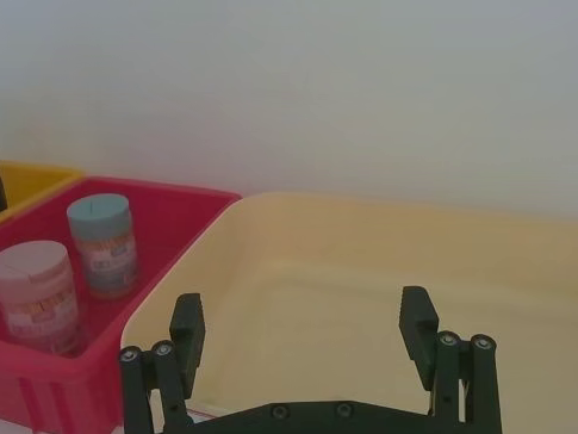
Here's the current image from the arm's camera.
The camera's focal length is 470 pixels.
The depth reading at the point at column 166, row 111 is 46.3cm.
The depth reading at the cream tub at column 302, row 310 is 38.8cm.
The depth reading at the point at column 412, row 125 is 39.4cm.
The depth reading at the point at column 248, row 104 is 43.1cm.
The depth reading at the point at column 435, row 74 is 37.2cm.
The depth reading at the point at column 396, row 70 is 38.0cm.
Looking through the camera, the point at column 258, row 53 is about 40.9cm away.
